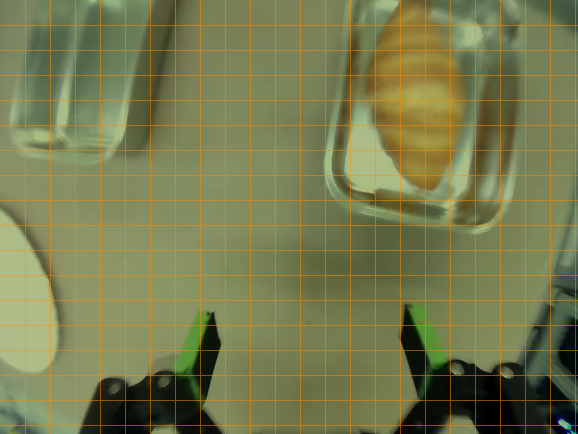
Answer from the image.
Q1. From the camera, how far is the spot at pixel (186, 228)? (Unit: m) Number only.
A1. 0.269

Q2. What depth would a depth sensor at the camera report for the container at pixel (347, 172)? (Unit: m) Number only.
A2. 0.246

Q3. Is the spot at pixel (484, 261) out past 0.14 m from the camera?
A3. Yes.

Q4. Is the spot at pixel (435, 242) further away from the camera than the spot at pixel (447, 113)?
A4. Yes.

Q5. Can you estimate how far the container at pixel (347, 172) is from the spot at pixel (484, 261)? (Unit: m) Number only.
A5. 0.144

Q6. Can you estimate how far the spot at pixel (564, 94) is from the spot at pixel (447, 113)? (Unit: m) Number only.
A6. 0.162

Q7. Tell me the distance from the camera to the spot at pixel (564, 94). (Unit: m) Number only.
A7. 0.218

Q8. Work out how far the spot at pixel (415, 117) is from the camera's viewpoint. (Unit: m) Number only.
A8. 0.197

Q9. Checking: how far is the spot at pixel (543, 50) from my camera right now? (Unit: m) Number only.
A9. 0.214

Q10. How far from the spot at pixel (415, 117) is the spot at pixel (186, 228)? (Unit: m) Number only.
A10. 0.195

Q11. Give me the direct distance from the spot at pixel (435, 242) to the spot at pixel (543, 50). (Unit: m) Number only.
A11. 0.212

